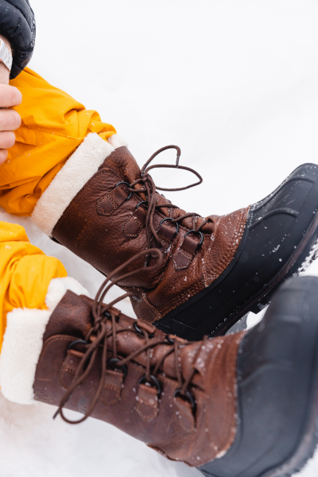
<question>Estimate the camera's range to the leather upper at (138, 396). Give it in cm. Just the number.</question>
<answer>54.3</answer>
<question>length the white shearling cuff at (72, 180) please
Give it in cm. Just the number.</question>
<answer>15.5</answer>
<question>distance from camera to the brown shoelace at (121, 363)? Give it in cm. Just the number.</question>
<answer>54.5</answer>
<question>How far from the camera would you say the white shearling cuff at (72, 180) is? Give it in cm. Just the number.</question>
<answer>63.8</answer>
